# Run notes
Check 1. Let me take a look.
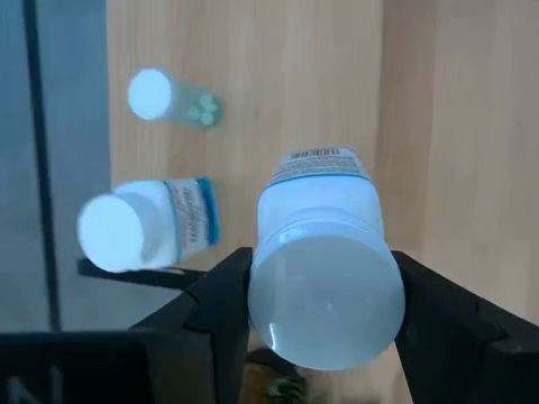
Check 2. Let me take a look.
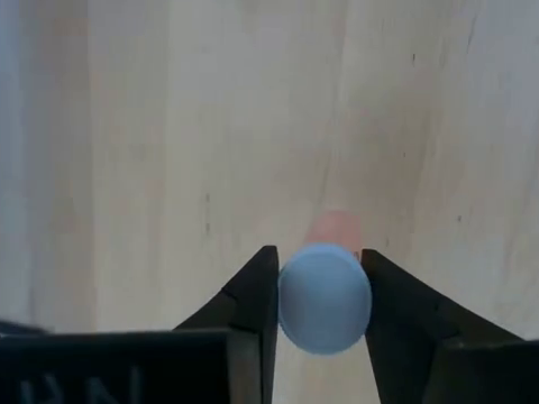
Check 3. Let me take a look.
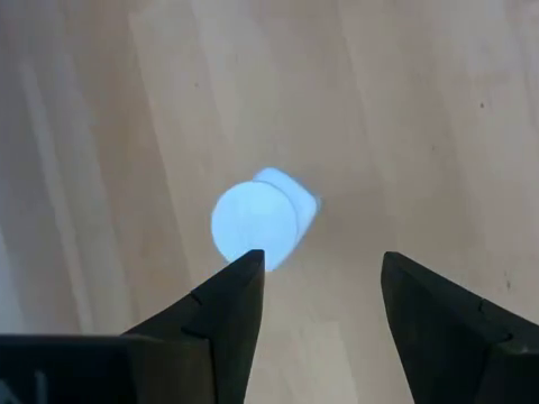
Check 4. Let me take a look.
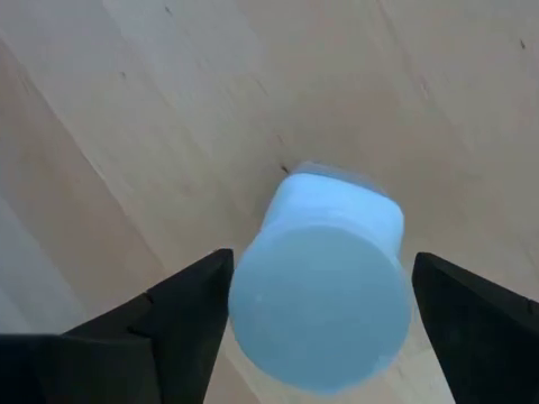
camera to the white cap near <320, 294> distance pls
74 millimetres.
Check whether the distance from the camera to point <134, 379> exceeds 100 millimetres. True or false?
False.
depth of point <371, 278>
72 millimetres.
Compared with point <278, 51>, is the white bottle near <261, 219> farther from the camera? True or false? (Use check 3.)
False.
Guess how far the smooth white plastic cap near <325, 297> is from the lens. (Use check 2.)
88 millimetres.
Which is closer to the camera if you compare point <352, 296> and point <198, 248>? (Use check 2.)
Point <352, 296>.
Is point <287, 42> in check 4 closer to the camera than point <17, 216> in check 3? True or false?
True.
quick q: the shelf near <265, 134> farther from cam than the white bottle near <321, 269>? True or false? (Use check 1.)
True.
